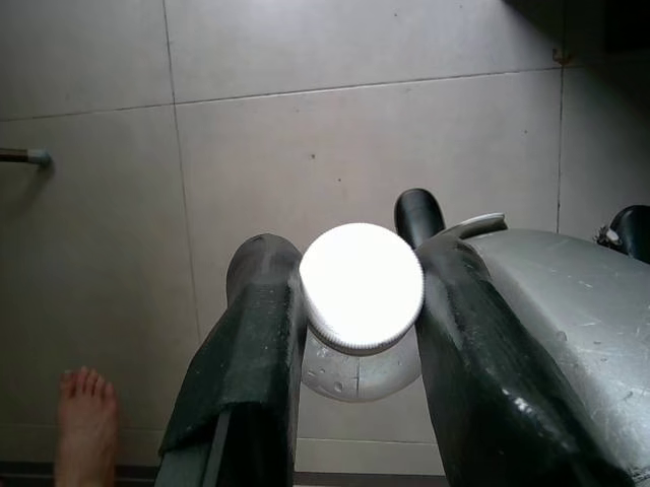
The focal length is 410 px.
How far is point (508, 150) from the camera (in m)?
0.608
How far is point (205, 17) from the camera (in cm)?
63.8
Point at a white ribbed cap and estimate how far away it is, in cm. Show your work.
Location: (362, 279)
Opposite edges: (351, 224), (376, 351)
Span in pixels = sqrt((376 - 351)^2 + (351 - 224)^2) = 129 px
Real span: about 2.9 cm
Distance = focal length * real span / span in pixels = 410 * 2.9 / 129 = 9.2 cm
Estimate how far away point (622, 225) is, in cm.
59.0
